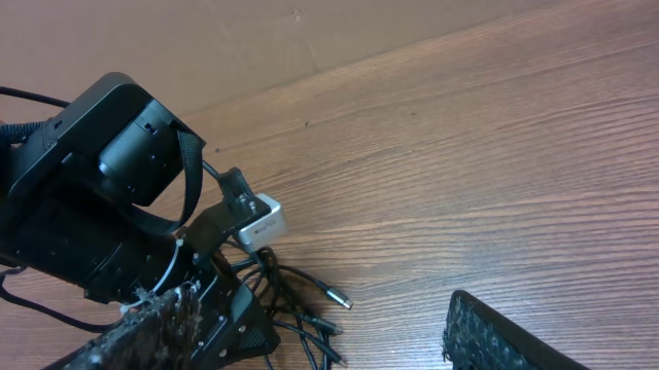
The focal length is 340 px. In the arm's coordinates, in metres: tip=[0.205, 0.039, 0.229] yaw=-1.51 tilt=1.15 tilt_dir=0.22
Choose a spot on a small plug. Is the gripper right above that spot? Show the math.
Small plug: at (335, 294)
Where the gripper would land: below the image
Offset right in the image ≈ -0.080 m
Offset up in the image ≈ 0.103 m
Image right, in the arm's axes = (cos(yaw), sin(yaw)) = (cos(-1.51), sin(-1.51)) = (0.061, -0.998)
Image up, in the arm's axes = (-sin(yaw), cos(yaw)) = (0.998, 0.061)
Move = offset right * image right + offset up * image up = -0.080 * (0.061, -0.998) + 0.103 * (0.998, 0.061) = (0.098, 0.086) m
Goal = tip + move = (0.205, 0.039) + (0.098, 0.086) = (0.303, 0.125) m
Length of the move = sqrt(0.098^2 + 0.086^2) = 0.130 m
Lined up (within 0.02 m)? 0.130 >= 0.02, so no
